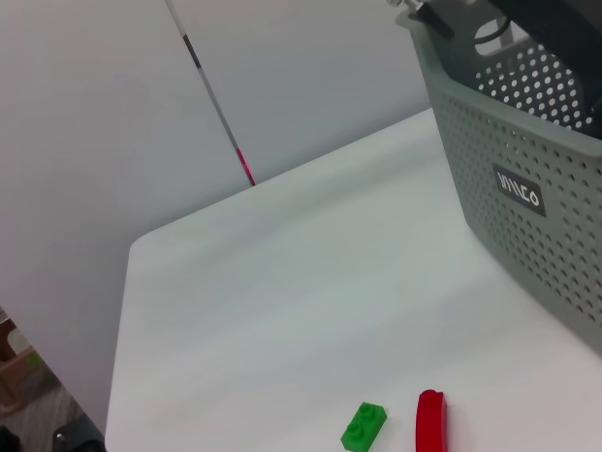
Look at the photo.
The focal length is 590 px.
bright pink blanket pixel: Not in view
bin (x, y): (532,187)
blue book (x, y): Not in this picture
